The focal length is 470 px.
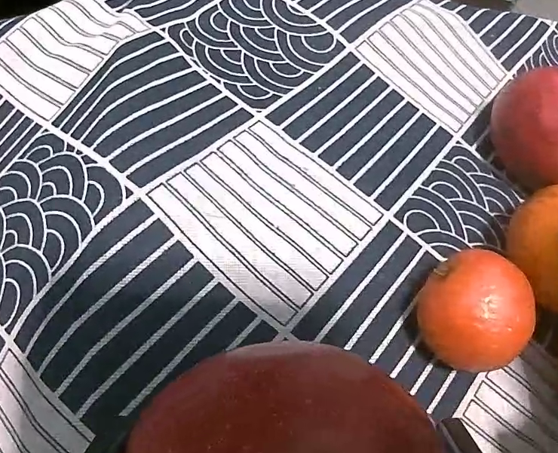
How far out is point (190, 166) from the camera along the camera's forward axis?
7.31 inches

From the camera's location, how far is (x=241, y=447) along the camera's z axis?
0.074 meters

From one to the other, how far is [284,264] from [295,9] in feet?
0.502

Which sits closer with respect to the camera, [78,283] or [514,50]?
[78,283]

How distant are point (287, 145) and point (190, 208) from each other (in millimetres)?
59

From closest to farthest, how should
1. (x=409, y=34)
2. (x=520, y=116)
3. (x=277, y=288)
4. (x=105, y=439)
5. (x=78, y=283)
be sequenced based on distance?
(x=105, y=439)
(x=78, y=283)
(x=277, y=288)
(x=520, y=116)
(x=409, y=34)

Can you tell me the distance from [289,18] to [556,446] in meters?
0.252

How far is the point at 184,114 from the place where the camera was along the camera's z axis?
0.657 feet

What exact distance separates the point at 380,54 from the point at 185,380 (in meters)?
0.212

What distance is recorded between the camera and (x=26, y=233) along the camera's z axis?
165 mm

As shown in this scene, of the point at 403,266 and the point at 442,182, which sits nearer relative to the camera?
the point at 403,266

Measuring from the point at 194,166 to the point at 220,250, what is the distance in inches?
1.52

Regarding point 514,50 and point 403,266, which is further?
point 514,50

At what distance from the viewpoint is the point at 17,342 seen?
14.2 centimetres

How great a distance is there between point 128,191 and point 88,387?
73 millimetres

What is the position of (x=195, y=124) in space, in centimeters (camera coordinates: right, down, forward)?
(-3.6, -4.5, 19.9)

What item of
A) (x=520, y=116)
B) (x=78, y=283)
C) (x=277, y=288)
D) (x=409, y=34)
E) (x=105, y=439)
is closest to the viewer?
(x=105, y=439)

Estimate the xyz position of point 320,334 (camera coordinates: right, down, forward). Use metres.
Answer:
(0.016, 0.040, 0.167)

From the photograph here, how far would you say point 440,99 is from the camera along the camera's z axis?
0.800 feet

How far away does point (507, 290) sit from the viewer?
5.85 inches

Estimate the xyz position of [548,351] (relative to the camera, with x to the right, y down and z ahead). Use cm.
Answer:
(12.5, 5.4, 18.2)

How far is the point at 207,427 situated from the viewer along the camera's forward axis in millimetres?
78

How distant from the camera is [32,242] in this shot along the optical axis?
16.2cm
